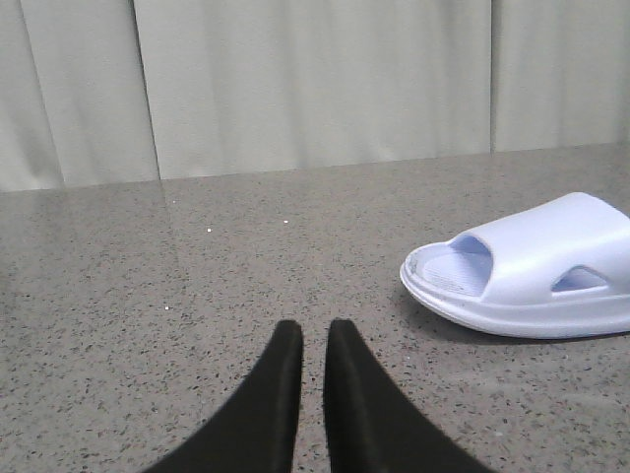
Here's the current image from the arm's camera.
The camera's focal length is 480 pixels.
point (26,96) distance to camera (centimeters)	57
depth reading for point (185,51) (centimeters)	56
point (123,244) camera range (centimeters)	43
